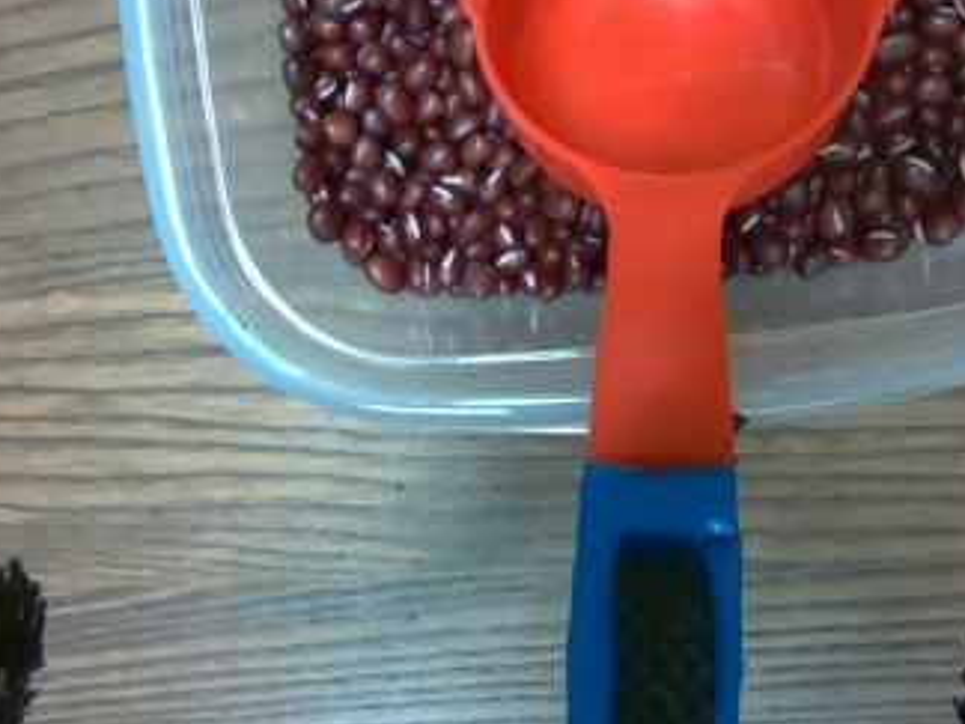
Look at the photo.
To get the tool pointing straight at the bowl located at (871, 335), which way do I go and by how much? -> Lining the jaws up with the bowl requires a translation of 53 mm to the right and 2 mm up.
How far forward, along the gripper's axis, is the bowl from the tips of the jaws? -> The approach-axis offset between the TCP and the bowl is 56 mm.
